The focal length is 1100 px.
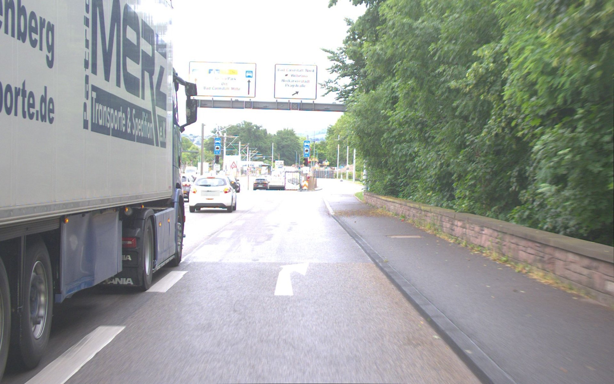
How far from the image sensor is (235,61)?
66.9 metres

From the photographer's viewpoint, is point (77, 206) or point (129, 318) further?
point (129, 318)

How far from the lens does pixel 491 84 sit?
68.1 feet

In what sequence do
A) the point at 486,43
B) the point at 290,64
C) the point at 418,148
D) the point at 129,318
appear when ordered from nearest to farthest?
the point at 129,318, the point at 486,43, the point at 418,148, the point at 290,64

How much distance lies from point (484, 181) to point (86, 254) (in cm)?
1581

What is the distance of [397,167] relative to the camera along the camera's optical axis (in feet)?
154

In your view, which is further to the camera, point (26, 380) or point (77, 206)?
point (77, 206)

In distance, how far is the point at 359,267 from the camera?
1787 cm

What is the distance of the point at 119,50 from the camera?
1089 cm

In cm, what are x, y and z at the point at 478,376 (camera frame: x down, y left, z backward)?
(143, -133, -840)

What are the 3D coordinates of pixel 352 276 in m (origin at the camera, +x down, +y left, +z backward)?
(1.32, -0.71, -16.45)

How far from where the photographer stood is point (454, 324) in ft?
35.1

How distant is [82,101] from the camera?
9123 millimetres

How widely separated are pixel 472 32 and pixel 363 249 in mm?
5700

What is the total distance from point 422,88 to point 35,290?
68.9 feet

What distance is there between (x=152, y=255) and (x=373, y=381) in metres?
6.21

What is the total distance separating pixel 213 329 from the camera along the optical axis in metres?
10.8

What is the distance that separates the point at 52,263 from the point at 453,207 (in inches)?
795

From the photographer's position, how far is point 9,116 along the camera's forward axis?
690 centimetres

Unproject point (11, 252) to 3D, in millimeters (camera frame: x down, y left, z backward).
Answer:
(444, 2036, -7606)

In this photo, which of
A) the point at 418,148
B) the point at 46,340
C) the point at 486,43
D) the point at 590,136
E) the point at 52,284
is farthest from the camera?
the point at 418,148

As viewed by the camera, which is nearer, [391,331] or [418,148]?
[391,331]

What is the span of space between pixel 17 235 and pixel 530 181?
1707cm
